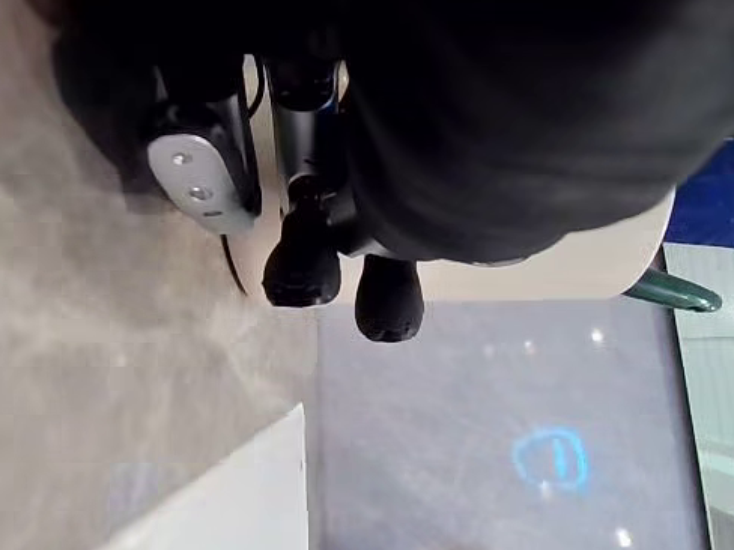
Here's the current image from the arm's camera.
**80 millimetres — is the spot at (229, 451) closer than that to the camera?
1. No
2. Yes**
1

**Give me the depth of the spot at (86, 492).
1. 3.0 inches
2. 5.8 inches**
1

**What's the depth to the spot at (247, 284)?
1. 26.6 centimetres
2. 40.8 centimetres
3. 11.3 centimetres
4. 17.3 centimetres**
4

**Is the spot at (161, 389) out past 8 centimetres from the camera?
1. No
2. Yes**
2

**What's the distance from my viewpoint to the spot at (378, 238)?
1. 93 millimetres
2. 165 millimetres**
1

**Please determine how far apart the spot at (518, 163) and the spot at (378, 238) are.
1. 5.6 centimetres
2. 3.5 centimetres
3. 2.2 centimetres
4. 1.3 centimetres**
2

